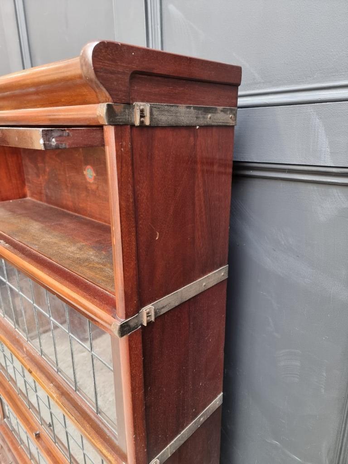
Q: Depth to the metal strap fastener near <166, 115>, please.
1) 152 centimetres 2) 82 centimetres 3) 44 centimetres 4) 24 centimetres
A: 2)
